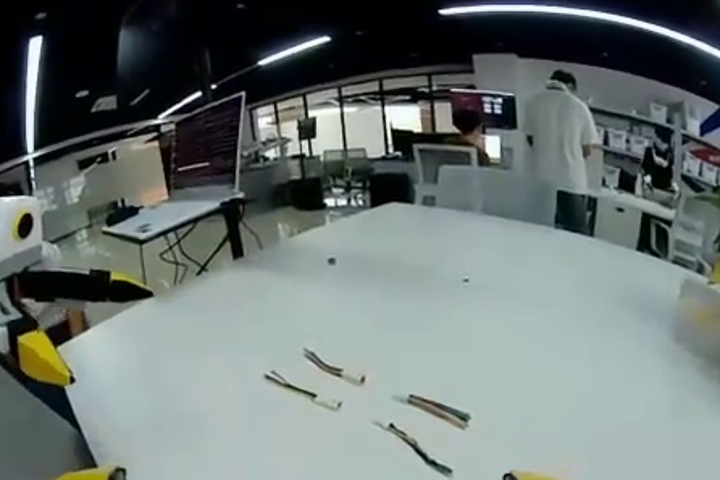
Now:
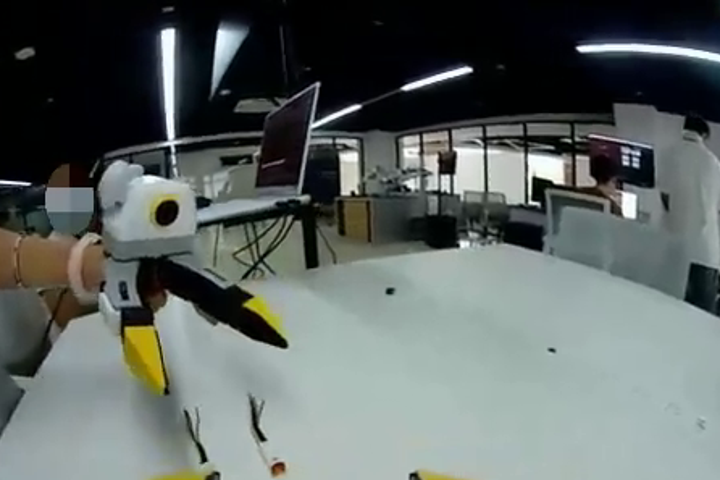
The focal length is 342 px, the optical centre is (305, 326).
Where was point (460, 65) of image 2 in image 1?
[319, 35]
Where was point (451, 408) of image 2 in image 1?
[425, 326]
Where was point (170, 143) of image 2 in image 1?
[29, 156]
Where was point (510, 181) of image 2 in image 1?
[369, 135]
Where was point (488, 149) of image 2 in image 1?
[344, 108]
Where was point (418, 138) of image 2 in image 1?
[273, 107]
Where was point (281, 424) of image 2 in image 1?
[337, 361]
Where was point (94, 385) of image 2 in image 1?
[156, 391]
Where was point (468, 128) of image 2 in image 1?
[323, 91]
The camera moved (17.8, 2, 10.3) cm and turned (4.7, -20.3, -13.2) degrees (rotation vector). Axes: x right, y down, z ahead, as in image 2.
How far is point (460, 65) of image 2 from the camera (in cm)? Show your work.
Match in image 1: (319, 35)
Lens distortion: too large to triangulate
Estimated depth: about 302.3 cm
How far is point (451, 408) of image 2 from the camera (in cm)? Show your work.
Match in image 1: (425, 326)
Lens distortion: too large to triangulate
Estimated depth: about 25.5 cm
